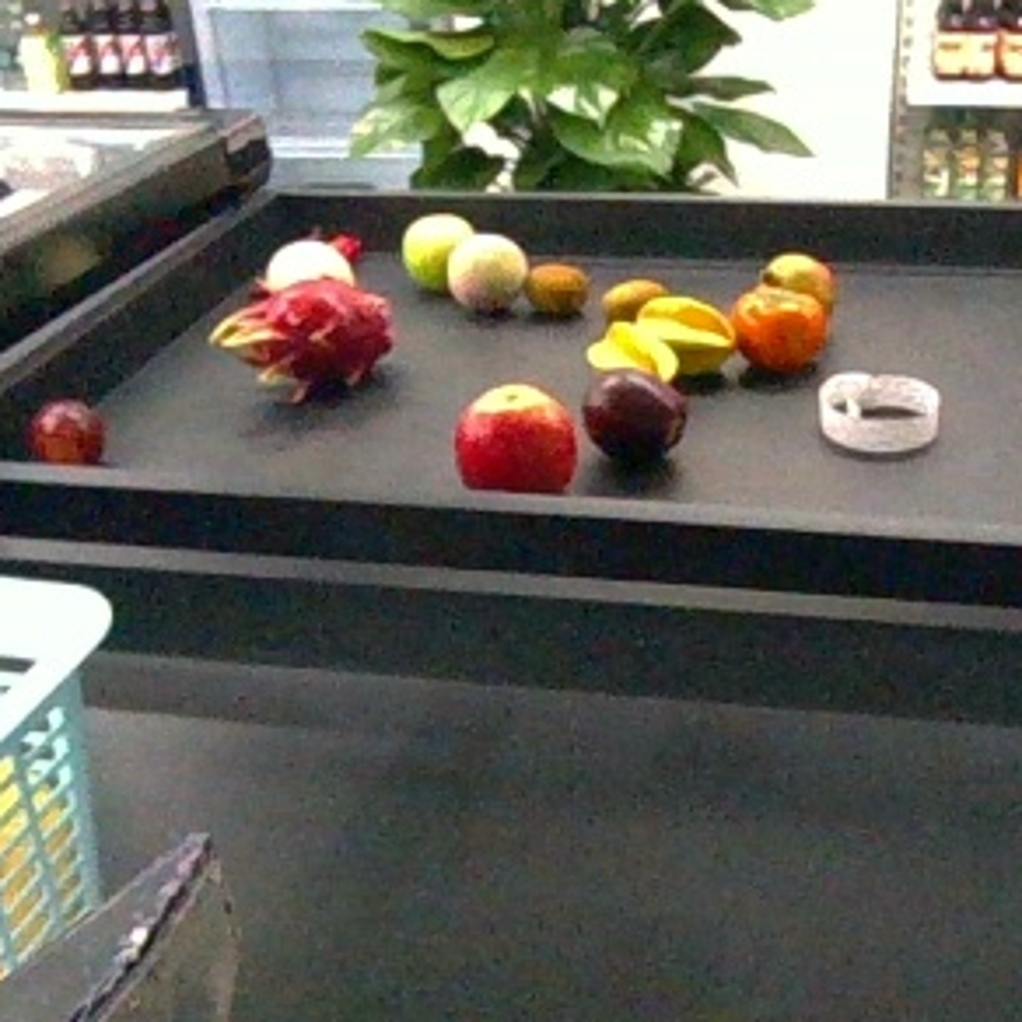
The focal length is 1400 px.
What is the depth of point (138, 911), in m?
0.088
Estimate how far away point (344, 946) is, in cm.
68.2
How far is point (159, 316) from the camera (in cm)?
139.0
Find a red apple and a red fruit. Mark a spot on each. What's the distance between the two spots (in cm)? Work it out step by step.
Red apple: at (512, 435), depth: about 106.2 cm
Red fruit: at (313, 334), depth: about 124.3 cm
Difference across the image: about 22.5 cm
Depth difference = 124.3 - 106.2 = 18.1 cm
Total distance = sqrt(difference across the image^2 + depth difference^2) = sqrt(22.5^2 + 18.1^2) = 28.9 cm
